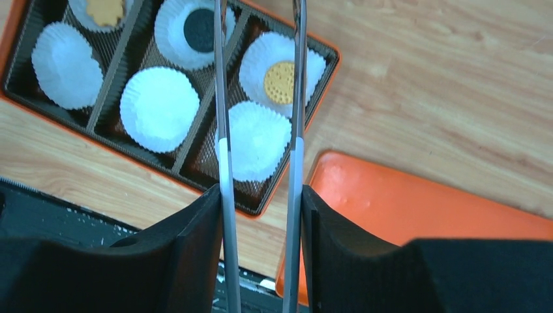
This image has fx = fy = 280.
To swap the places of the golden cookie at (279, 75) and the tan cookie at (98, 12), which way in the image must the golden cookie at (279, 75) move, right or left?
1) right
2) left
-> 2
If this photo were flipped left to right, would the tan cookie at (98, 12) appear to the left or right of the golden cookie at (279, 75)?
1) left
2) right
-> 2
